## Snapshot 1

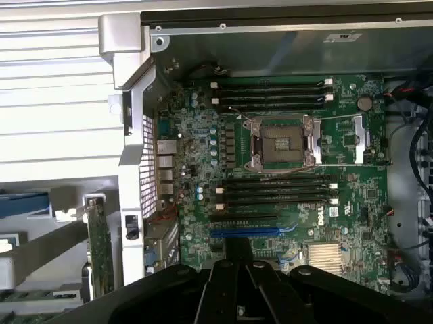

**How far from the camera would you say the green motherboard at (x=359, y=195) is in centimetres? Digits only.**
35.6

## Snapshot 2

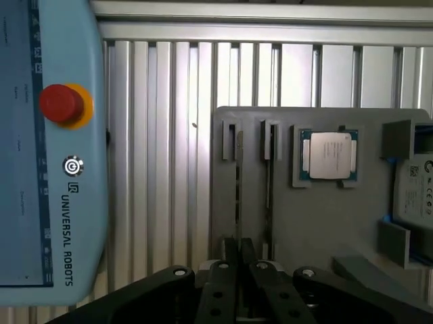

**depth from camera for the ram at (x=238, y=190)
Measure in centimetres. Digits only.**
25.6

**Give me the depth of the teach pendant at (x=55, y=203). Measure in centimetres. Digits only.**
22.3

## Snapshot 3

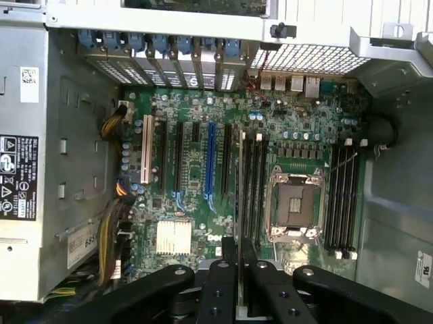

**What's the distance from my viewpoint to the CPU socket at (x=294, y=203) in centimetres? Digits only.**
35.1

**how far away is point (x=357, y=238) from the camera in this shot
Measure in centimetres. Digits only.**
35.4

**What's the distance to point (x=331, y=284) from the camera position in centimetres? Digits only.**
9.2

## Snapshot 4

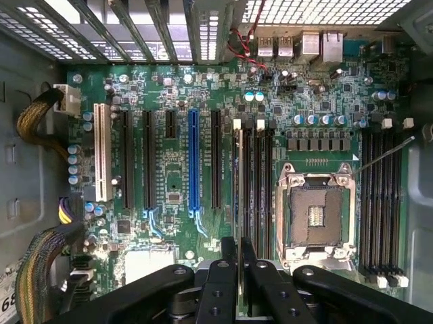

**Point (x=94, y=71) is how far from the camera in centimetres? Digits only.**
24.0

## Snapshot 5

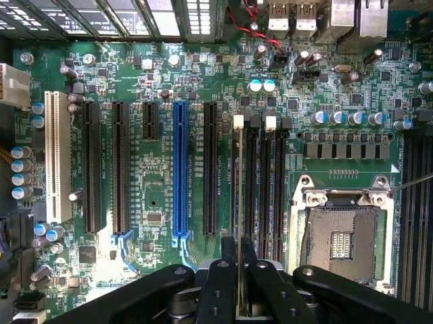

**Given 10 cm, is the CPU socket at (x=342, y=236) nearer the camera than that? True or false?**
false

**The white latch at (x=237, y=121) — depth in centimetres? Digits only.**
17.0

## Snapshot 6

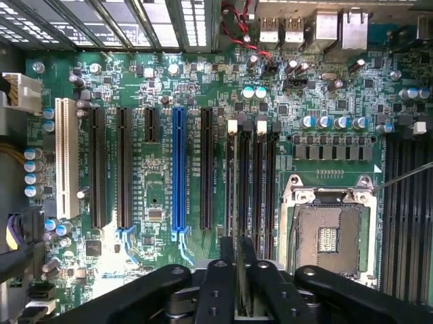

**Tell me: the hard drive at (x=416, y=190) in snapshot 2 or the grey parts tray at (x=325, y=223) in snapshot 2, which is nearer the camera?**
hard drive

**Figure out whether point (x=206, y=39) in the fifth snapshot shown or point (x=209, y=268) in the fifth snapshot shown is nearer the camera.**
point (x=209, y=268) in the fifth snapshot shown

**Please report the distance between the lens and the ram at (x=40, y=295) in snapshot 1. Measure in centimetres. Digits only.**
36.2

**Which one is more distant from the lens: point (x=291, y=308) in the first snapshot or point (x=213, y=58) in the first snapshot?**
point (x=213, y=58) in the first snapshot

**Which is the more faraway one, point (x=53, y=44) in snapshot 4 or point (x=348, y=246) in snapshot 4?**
point (x=348, y=246) in snapshot 4

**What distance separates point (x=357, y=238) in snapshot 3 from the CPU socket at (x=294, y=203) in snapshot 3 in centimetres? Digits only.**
9.9

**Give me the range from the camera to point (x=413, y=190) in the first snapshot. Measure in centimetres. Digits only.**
35.6

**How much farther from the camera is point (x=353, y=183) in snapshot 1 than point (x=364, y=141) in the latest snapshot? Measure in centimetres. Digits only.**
15.1

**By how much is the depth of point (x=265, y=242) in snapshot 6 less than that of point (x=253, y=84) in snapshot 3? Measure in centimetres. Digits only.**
12.5

